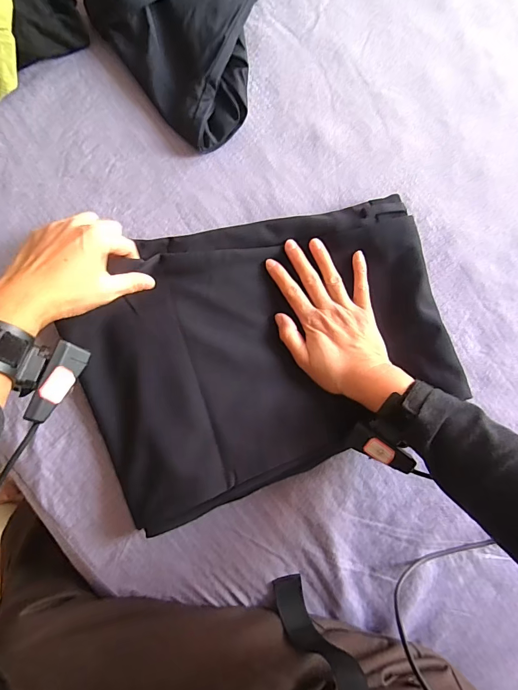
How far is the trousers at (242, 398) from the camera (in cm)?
39.5
